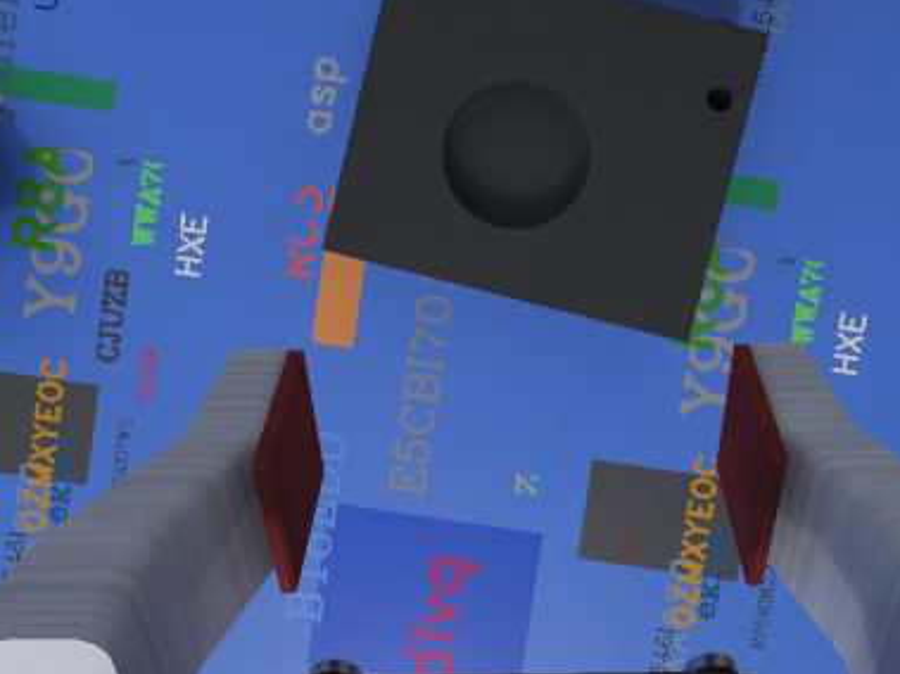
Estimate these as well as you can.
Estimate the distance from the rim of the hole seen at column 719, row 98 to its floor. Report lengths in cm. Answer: 1.5 centimeters.
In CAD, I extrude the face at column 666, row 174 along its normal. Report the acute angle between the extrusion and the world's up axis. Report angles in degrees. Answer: 0 deg.
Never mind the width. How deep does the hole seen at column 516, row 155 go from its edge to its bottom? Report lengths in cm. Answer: 0.9 centimeters.
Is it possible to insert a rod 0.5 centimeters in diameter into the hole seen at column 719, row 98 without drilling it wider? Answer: Yes.
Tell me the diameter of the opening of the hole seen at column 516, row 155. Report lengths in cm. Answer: 4.2 centimeters.
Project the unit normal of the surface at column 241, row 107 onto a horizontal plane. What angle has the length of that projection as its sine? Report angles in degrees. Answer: 0 deg.
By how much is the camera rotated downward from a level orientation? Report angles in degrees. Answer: 83 deg.
